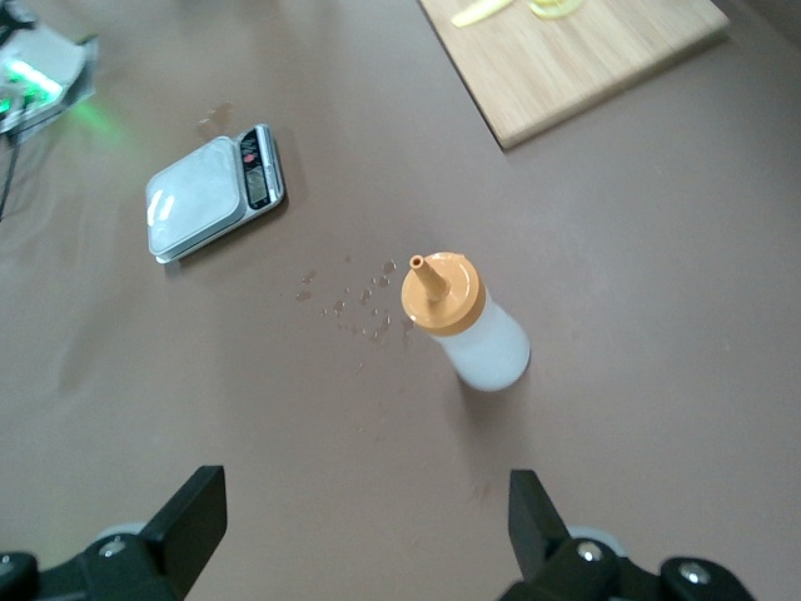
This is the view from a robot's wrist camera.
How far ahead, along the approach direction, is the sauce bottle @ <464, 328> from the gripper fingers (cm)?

15.4 cm

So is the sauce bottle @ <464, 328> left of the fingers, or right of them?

right

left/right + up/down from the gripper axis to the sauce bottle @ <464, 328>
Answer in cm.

5.2 cm to the right and 2.5 cm up

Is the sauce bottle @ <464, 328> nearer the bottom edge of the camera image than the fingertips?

no

